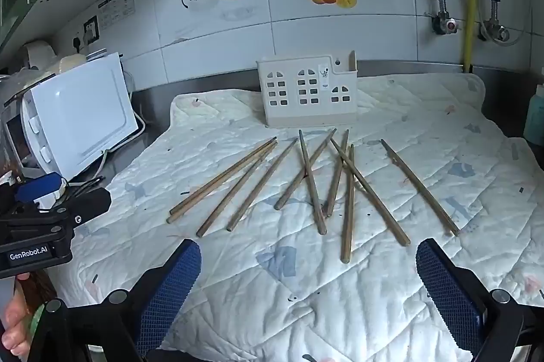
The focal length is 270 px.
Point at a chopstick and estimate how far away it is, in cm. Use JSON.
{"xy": [398, 162], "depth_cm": 37.5}
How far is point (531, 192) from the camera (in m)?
0.270
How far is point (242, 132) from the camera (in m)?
0.545
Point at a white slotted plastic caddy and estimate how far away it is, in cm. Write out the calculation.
Location: (303, 91)
Endpoints: (262, 95), (356, 86)
Span in pixels = sqrt((356 - 262)**2 + (95 - 86)**2) = 94 px
Real span ~ 18.8 cm
Distance = focal length * real span / span in pixels = 270 * 18.8 / 94 = 54.0 cm
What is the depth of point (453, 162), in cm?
36.1
